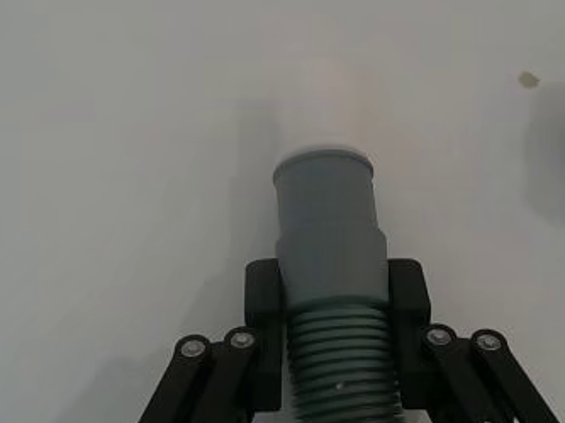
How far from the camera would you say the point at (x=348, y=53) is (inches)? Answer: 7.8 inches
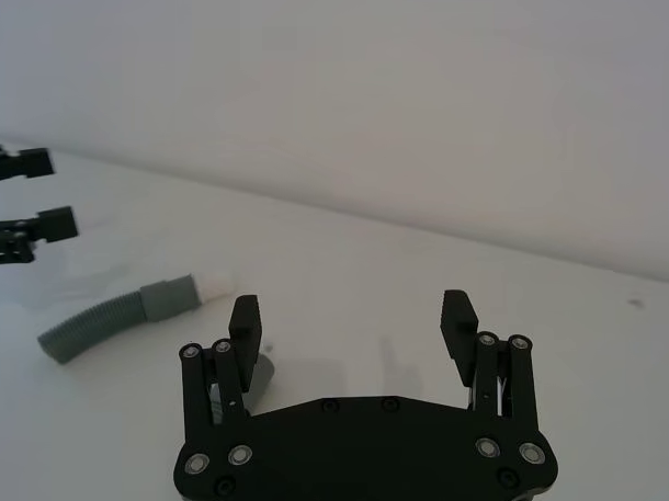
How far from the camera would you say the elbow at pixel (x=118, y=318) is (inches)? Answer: 12.1 inches
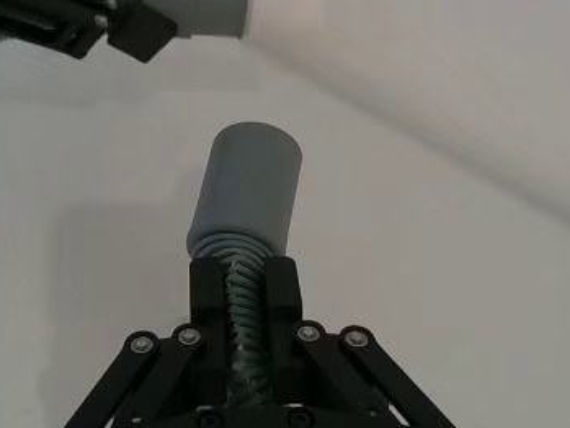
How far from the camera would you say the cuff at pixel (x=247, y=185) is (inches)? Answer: 7.1 inches
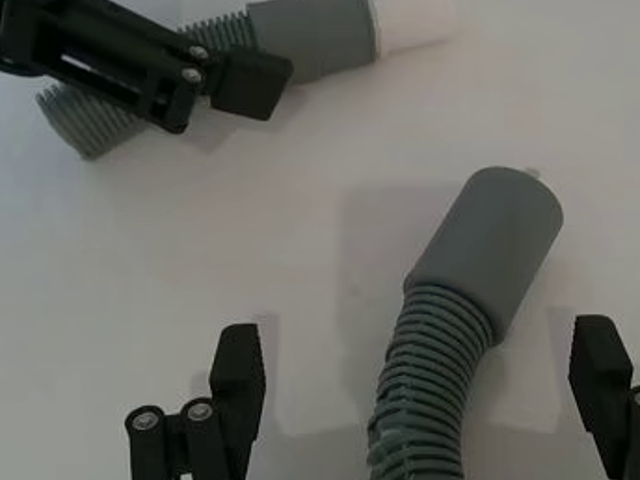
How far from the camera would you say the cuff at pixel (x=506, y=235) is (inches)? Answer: 6.8 inches
